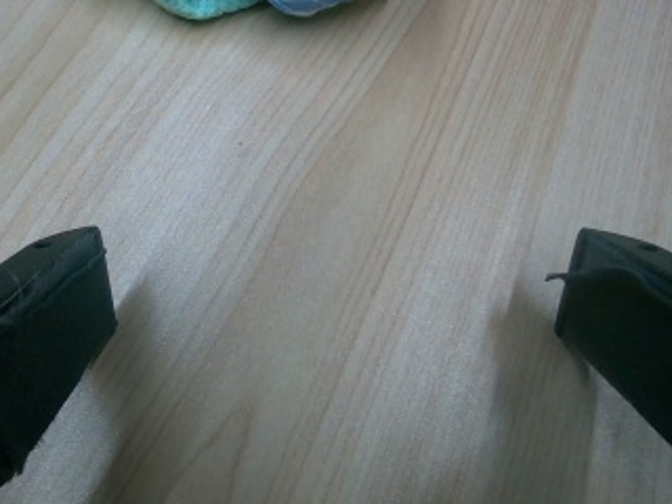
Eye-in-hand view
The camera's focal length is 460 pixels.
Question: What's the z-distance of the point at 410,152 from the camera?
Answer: 114 millimeters

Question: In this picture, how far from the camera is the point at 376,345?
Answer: 95 millimeters

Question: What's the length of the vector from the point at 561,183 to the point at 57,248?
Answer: 110 millimeters

